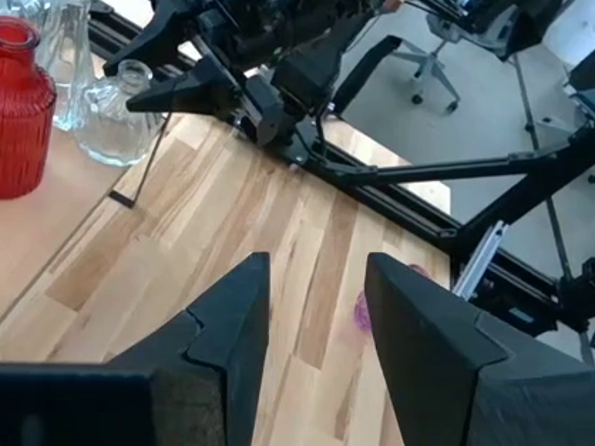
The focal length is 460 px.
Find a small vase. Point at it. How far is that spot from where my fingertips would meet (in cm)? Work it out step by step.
Where the fingertips would meet: pixel (326, 274), depth: about 11.0 cm
Small vase: pixel (114, 133), depth: about 40.6 cm
Forward = object depth - fingertip depth = 40.6 - 11.0 = 29.6 cm
Right of the fingertips: about -15.9 cm
Down from the fingertips: about -7.2 cm
Total distance = sqrt(forward^2 + right^2 + down^2) = sqrt(29.6^2 + (-15.9)^2 + (-7.2)^2) = 34.4 cm
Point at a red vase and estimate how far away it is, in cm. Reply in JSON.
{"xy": [3, 90], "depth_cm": 28.3}
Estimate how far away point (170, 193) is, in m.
0.60
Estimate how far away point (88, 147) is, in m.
0.40
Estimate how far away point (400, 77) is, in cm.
328.9
